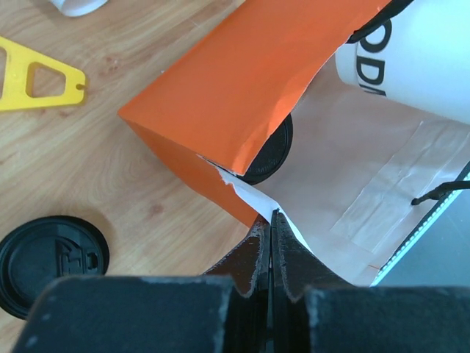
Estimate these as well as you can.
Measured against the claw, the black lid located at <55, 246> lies left.
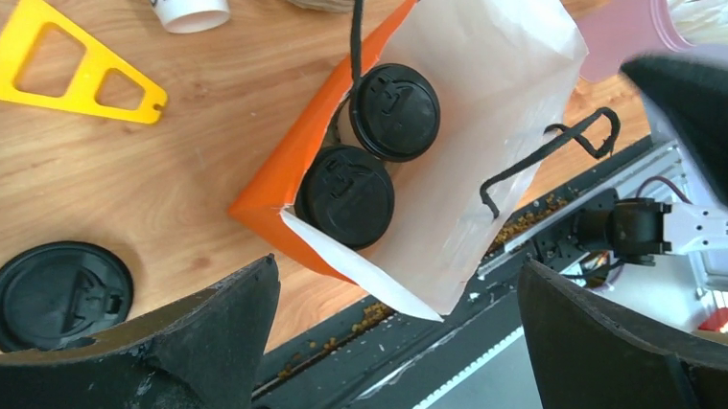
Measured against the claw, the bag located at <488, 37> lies right.
